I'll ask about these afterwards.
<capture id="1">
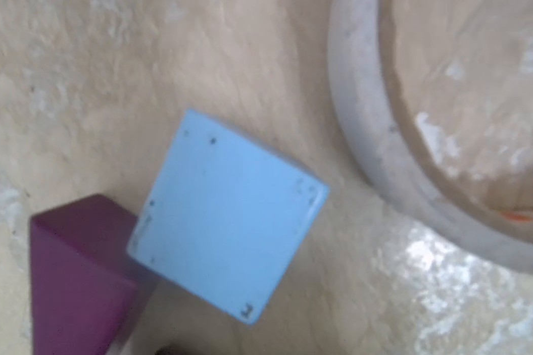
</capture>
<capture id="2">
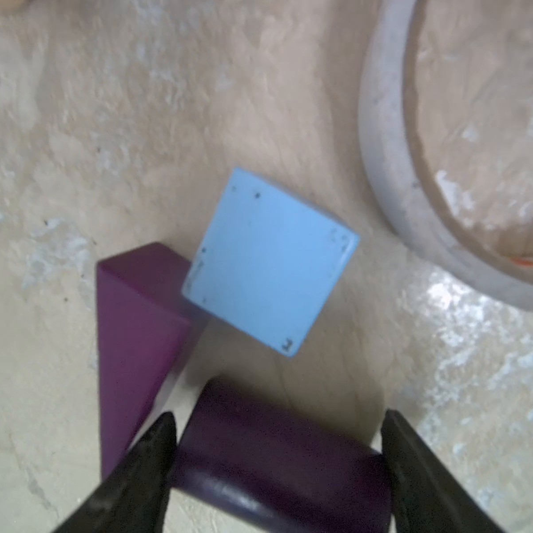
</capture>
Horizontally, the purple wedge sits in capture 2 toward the left.
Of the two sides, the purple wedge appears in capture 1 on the left.
